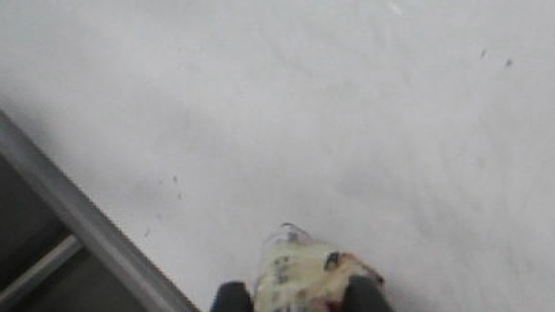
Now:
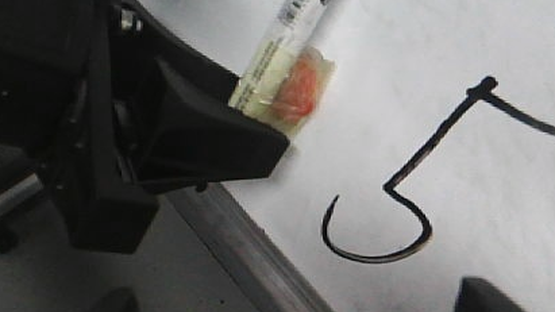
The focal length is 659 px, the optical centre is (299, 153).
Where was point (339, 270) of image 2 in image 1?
out of view
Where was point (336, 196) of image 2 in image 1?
hidden
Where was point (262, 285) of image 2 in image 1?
out of view
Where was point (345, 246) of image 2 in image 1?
out of view
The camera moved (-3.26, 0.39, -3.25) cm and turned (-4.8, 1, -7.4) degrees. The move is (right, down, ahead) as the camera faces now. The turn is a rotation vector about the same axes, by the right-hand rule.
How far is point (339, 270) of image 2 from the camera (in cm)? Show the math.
Match in image 1: out of view, so can't triangulate
Depth by eye: about 28.5 cm
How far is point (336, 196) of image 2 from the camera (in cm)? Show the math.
Match in image 1: hidden, so can't triangulate
Depth by eye: about 28.1 cm
